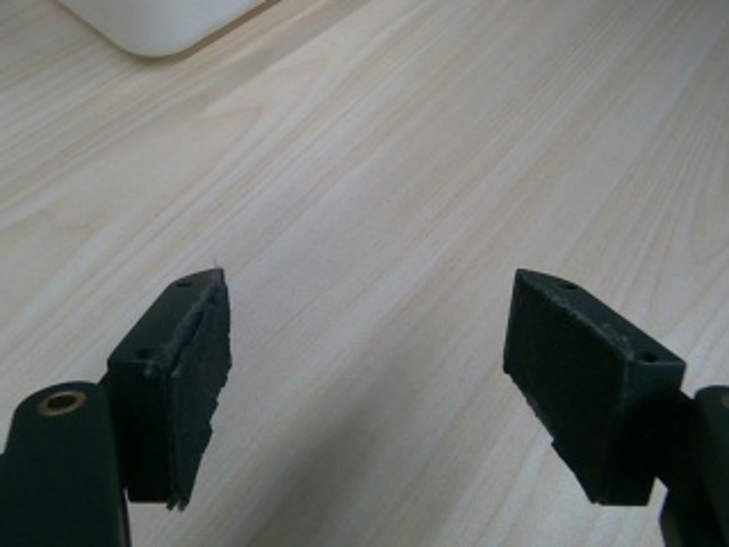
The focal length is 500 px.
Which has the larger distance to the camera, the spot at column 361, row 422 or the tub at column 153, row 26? The tub at column 153, row 26
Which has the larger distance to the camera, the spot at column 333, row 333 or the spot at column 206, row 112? The spot at column 206, row 112
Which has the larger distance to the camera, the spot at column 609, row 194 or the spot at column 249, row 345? The spot at column 609, row 194
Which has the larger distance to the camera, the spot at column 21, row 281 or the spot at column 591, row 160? The spot at column 591, row 160
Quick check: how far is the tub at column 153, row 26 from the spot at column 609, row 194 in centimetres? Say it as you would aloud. Nineteen centimetres
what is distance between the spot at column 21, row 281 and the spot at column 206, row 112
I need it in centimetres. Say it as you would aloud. Nine centimetres
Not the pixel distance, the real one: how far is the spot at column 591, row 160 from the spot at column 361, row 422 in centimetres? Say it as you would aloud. Fourteen centimetres
